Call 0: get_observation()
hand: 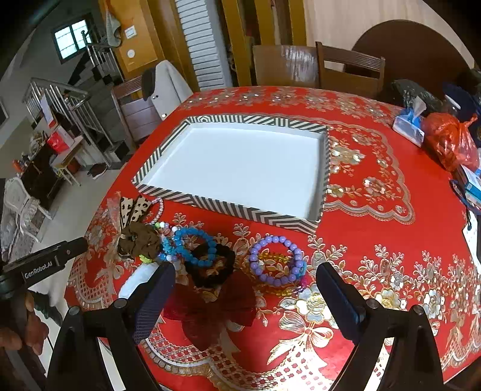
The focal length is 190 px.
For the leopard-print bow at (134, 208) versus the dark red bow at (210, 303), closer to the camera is the dark red bow.
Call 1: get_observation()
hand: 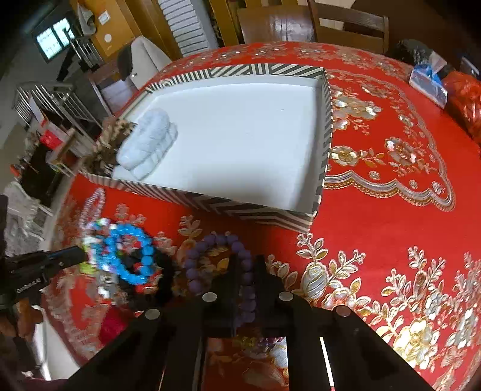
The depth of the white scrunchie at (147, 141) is 7 in.
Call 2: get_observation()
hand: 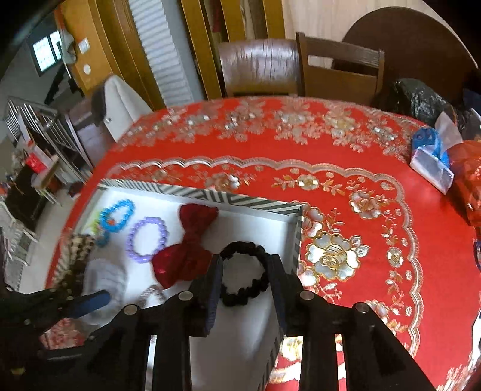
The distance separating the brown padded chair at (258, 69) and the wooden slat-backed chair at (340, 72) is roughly 14 in.
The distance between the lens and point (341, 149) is 11 in.
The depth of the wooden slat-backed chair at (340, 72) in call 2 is 20 in.
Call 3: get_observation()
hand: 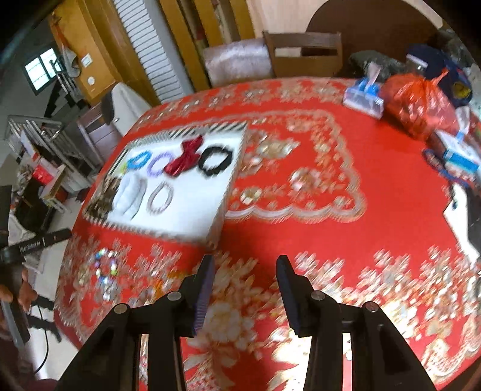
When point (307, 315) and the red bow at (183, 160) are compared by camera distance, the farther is the red bow at (183, 160).
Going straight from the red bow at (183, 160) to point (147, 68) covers 41 in.
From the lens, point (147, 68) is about 30 in away.
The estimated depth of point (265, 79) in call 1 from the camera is 9 in.
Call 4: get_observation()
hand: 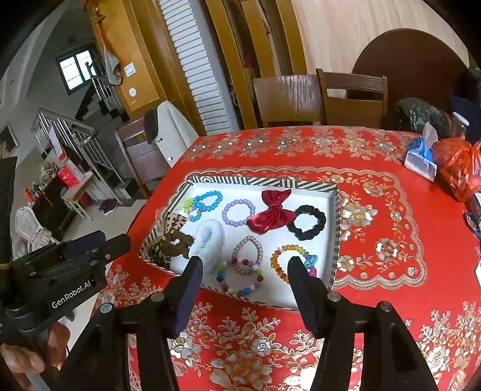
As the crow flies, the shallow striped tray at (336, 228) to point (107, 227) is 89 in.
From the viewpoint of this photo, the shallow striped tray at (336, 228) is 10 in away.
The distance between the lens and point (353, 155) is 16 in.
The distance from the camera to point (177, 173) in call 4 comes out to 21 in.
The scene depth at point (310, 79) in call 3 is 18 in.
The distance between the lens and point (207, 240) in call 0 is 10 in.
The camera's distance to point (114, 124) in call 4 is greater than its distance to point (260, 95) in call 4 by 62 in.
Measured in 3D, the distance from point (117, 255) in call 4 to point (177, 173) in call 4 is 17 in.
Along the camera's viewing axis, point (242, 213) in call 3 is 10 in out.
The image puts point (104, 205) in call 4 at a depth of 80 in.
